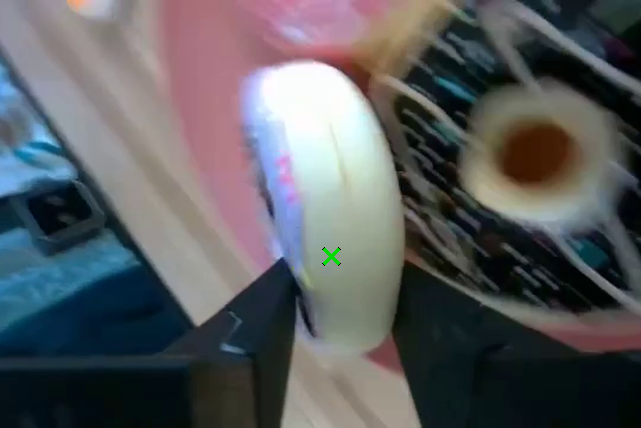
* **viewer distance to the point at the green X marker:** 0.084 m
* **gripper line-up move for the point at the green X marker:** 0.006 m to the left; 0.017 m up
